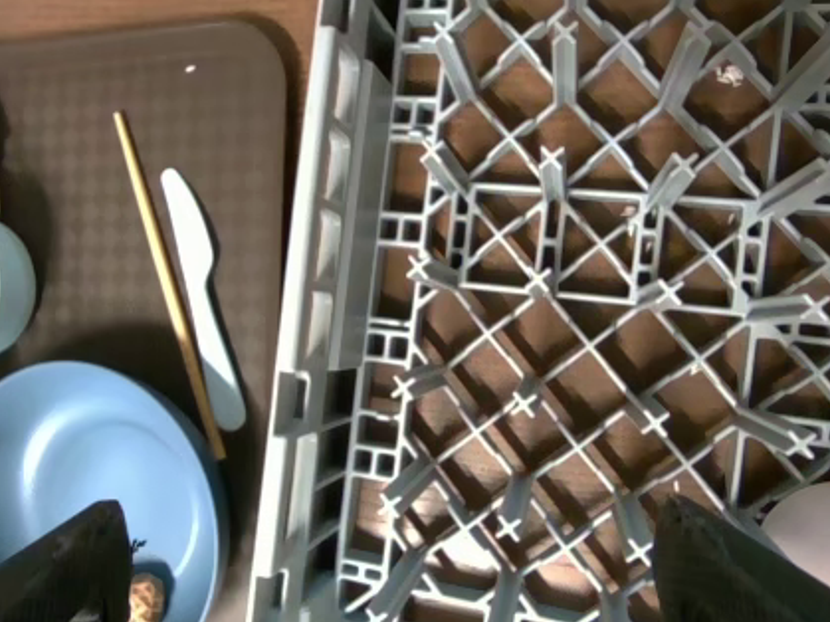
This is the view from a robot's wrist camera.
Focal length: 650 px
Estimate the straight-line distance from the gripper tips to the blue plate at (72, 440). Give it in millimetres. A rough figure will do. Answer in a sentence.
That's about 404 mm.
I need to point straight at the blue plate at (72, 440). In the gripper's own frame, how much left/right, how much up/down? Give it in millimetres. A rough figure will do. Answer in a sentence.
Shift 221 mm to the left and 183 mm down.
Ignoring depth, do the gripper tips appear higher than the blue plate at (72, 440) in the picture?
No.
